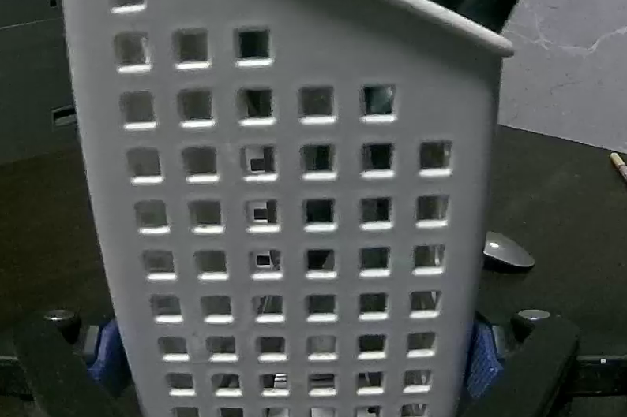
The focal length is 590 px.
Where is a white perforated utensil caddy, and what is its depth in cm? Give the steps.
Position in the image: (287, 124)
Edge pixels: (85, 162), (490, 151)
Apparent size = √((490 - 85)² + (162 - 151)²) = 405 px
Actual size ≈ 5.9 cm
Distance from the camera = focal length × actual size / apparent size = 590 × 5.9 / 405 = 8.6 cm
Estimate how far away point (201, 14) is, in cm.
7.7
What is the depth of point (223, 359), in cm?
9.3
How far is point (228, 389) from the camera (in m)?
0.096
